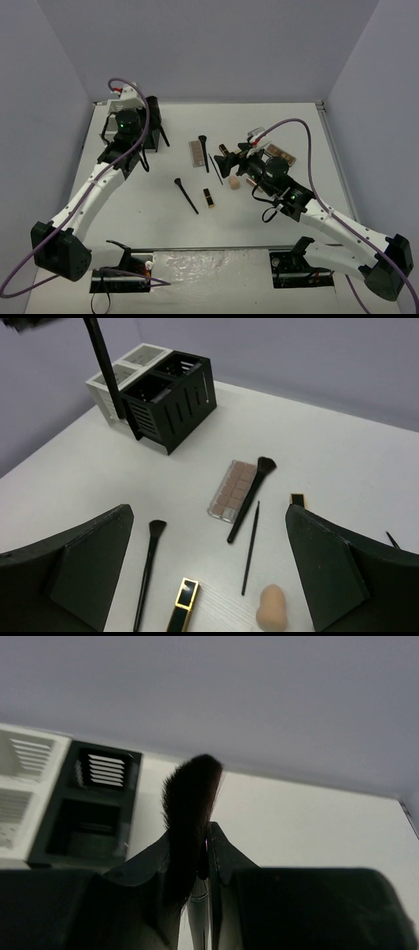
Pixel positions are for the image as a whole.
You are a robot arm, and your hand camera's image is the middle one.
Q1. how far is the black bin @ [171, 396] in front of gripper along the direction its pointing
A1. 14.0 inches

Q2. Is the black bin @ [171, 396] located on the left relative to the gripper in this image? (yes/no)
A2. yes

